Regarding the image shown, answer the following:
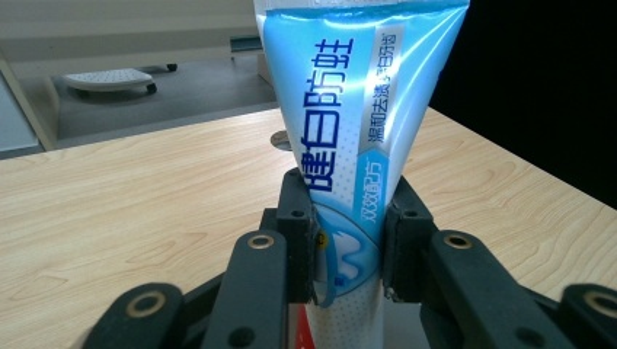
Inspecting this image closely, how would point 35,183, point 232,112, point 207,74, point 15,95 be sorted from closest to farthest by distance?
point 35,183, point 15,95, point 232,112, point 207,74

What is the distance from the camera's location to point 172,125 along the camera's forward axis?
61.55 inches

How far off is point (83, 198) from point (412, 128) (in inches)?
12.42

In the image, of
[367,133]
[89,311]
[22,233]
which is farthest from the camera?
[22,233]

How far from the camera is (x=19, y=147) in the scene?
1.27 meters

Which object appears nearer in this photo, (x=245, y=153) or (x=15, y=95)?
(x=245, y=153)

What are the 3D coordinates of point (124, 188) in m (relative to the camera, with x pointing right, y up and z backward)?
(-0.178, -0.013, -0.303)

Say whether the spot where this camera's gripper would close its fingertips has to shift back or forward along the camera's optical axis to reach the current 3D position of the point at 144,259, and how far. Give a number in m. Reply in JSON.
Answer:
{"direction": "forward", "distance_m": 0.128}

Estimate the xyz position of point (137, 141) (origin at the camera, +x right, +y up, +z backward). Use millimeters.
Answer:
(-201, 39, -369)

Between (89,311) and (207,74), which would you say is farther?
(207,74)

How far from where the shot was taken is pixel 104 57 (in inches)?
48.19

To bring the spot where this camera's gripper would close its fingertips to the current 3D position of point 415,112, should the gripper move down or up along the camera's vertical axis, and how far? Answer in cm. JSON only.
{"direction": "up", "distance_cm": 2.3}

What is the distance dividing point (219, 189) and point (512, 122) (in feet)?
2.06

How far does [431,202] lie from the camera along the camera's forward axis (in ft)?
1.04

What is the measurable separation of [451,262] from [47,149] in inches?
66.32

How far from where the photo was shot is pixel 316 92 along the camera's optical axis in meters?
0.08

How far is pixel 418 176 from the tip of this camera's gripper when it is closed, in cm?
26.5

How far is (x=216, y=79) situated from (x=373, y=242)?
216.7 cm

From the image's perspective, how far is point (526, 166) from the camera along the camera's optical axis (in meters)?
0.39

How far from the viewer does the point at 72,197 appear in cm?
28.9

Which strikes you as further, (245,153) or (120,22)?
(120,22)

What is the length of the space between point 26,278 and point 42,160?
6.19 inches

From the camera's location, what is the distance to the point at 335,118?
0.261 ft

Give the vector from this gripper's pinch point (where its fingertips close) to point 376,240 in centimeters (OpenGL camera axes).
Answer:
(0.8, -1.0, 3.0)

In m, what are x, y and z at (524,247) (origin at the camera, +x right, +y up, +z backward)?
(0.192, -0.065, -0.279)

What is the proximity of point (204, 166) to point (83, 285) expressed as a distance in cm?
15.5

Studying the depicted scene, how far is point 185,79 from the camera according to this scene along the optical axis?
6.641 ft
